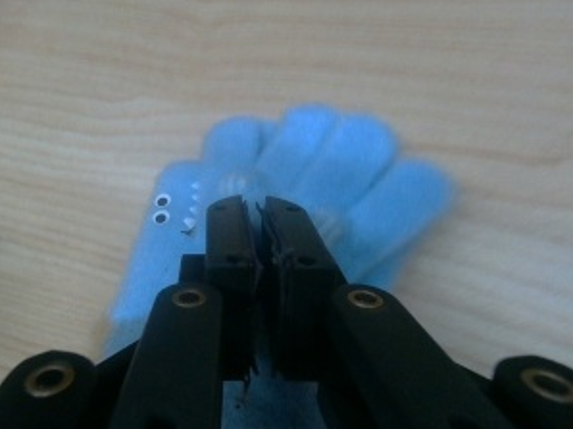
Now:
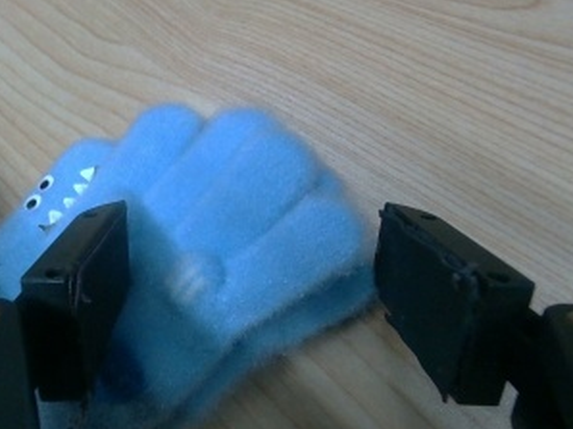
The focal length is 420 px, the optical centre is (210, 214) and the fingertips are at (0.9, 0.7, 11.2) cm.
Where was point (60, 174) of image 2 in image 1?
[173, 190]
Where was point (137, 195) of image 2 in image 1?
[250, 185]
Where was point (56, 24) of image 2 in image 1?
[63, 104]
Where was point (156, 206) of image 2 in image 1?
[269, 189]
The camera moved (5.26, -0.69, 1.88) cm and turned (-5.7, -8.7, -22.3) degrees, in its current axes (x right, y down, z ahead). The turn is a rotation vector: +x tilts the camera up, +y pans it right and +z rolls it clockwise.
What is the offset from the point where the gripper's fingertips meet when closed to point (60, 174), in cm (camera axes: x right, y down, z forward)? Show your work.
Same point in image 1: (173, 190)
Lens distortion: small
Corrected for the turn = (173, 190) rotated by (5.7, 8.7, 22.3) degrees = (255, 149)
Disparity in x = 255 - 60 = 195 px
Pixels from centre = 255 - 210 = 45 px
Depth = (focal length * move right - pixels from centre * move ahead) / disparity = (420 * 5.26 - 45 * 1.88) / 195 = (2209.2 - 84.6) / 195 = 2124.6 / 195 = 10.9 cm
Right of the camera = (x - centre x) * depth / focal length = (60 - 210) * 10.9 / 420 = -3.9 cm
Down from the camera = (y - centre y) * depth / focal length = (174 - 214) * 10.9 / 420 = -1.0 cm
Offset = (right, down, depth) - fingertips = (-3.9, -1.0, 10.9) - (0.9, 0.7, 11.2) = (-4.8, -1.7, -0.3) cm
Between the fingers? maybe
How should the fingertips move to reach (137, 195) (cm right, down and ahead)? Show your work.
Same point in image 1: (250, 185)
Lens distortion: small
Corrected for the turn = (250, 185) rotated by (5.7, 8.7, 22.3) degrees = (332, 173)
Disparity in x = 332 - 137 = 195 px
Pixels from centre = 332 - 210 = 122 px
Depth = (focal length * move right - pixels from centre * move ahead) / disparity = (420 * 5.26 - 122 * 1.88) / 195 = (2209.2 - 229.36) / 195 = 1979.84 / 195 = 10.2 cm
Right of the camera = (x - centre x) * depth / focal length = (137 - 210) * 10.2 / 420 = -1.8 cm
Down from the camera = (y - centre y) * depth / focal length = (195 - 214) * 10.2 / 420 = -0.5 cm
Offset = (right, down, depth) - fingertips = (-1.8, -0.5, 10.2) - (0.9, 0.7, 11.2) = (-2.7, -1.2, -1.0) cm
Between the fingers? maybe
